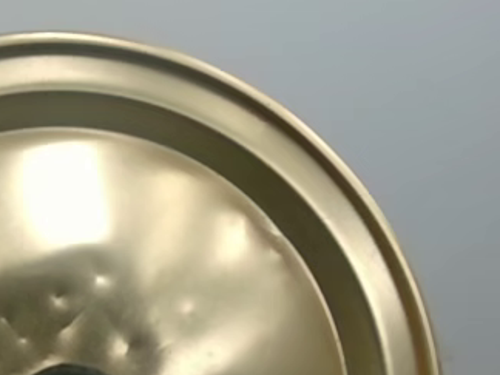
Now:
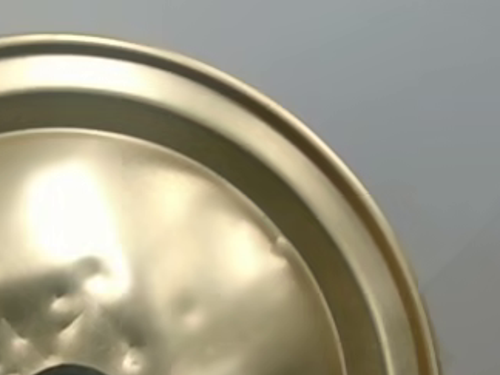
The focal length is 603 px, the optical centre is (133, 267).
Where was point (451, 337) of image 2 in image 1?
out of view
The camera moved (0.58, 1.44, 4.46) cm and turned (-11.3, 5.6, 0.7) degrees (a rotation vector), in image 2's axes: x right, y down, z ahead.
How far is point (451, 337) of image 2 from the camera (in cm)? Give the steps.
Match in image 1: out of view, so can't triangulate
Estimated depth ≈ 41.5 cm
